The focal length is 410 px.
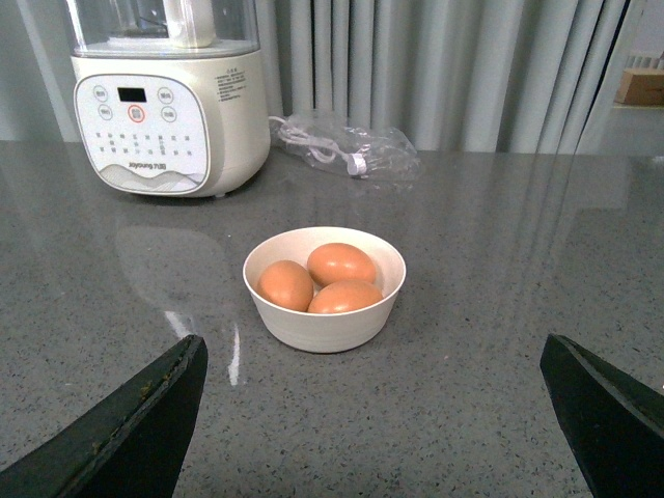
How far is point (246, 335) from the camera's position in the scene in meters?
0.31

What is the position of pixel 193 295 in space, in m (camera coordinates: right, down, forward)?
(-0.118, 0.035, 0.351)

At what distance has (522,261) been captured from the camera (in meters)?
0.40

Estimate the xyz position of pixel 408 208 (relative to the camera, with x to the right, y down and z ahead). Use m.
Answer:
(0.093, -0.057, 0.509)

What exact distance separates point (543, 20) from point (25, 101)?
34.81 inches

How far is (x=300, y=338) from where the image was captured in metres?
0.28

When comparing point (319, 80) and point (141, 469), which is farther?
point (319, 80)

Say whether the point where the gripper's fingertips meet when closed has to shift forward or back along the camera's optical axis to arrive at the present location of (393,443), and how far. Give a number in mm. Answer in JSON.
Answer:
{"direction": "forward", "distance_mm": 131}

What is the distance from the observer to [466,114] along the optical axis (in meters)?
0.71

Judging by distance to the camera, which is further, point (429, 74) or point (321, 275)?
point (429, 74)

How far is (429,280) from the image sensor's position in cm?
37.1

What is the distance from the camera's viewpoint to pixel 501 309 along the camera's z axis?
1.103 feet

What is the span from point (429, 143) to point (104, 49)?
502mm

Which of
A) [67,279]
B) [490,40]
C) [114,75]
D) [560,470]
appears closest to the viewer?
[560,470]

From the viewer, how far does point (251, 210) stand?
49.8cm

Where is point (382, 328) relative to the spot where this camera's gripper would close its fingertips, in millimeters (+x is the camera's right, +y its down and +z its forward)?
(30, 34, 215)

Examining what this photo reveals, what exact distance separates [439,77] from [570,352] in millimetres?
658

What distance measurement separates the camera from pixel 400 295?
352mm

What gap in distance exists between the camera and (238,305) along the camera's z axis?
0.34 meters

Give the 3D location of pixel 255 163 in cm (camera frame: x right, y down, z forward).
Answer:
(-10.0, -11.8, 53.7)

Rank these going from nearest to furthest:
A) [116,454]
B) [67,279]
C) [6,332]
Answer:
[116,454], [6,332], [67,279]

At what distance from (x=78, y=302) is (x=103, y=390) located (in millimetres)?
114

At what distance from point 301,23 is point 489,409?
1.950 ft

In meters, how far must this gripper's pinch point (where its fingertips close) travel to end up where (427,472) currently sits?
0.15

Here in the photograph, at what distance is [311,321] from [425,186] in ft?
1.20

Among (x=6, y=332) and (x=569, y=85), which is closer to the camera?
(x=6, y=332)

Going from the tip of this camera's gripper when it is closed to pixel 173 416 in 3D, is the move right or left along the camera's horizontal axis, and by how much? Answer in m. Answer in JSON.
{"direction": "left", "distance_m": 0.040}
